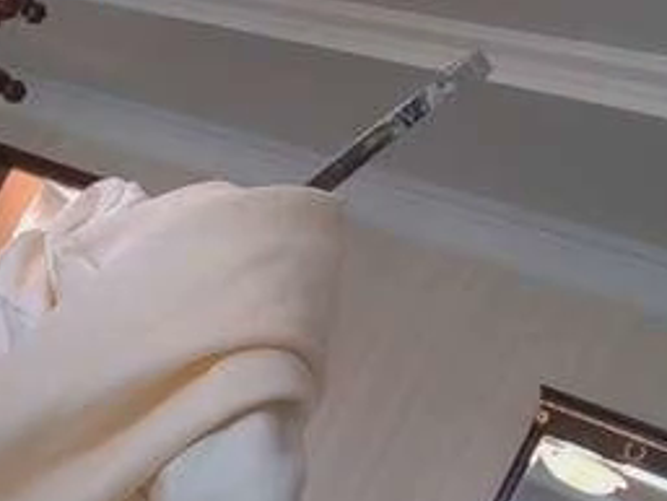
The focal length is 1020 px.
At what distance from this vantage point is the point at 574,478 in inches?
141.97

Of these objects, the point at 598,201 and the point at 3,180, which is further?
the point at 3,180

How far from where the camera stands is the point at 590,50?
3124 mm

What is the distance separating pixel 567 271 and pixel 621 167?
69.2cm

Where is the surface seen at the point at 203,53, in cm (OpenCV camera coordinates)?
(-52.2, -77.0, 413.0)

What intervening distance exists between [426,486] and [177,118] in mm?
2263

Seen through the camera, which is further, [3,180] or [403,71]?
[3,180]

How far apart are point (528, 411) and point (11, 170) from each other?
3130 mm

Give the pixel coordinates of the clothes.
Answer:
[3,447]

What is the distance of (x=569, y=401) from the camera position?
3732mm

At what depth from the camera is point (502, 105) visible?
11.091 ft

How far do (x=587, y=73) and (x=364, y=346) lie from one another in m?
1.498

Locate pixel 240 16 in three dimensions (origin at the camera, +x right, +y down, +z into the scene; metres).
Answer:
(-0.343, -0.820, 3.752)

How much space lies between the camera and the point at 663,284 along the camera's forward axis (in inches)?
152.11

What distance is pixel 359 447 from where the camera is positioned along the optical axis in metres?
3.995

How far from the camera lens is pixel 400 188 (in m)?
4.438

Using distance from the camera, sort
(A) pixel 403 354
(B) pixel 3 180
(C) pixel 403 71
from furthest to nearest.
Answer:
(B) pixel 3 180 → (A) pixel 403 354 → (C) pixel 403 71

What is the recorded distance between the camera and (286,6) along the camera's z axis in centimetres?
366.7
